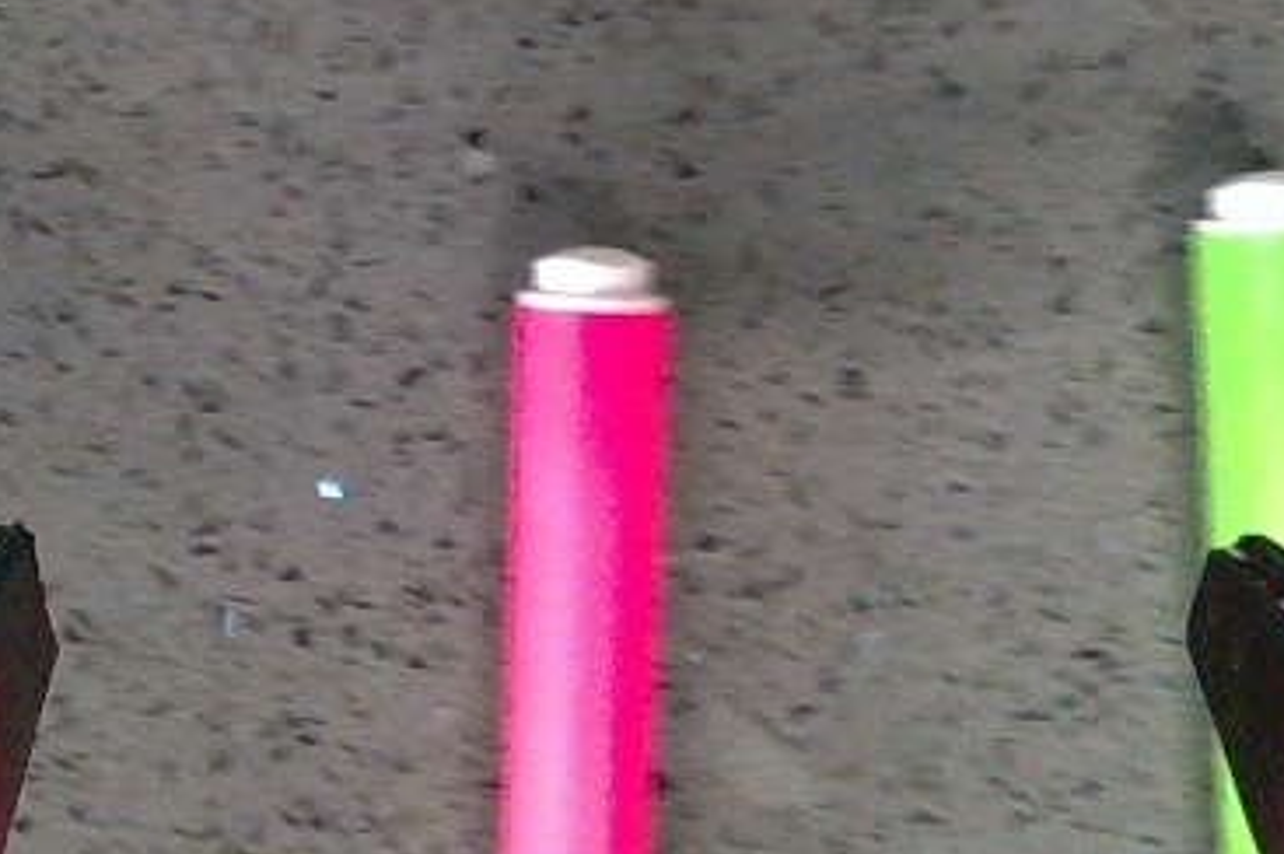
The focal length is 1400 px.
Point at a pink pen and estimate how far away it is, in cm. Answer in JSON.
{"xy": [589, 456], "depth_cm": 13.7}
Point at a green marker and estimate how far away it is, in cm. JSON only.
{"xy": [1278, 348], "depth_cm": 14.0}
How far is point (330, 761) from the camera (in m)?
0.148
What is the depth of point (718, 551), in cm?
14.9
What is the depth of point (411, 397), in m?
0.148
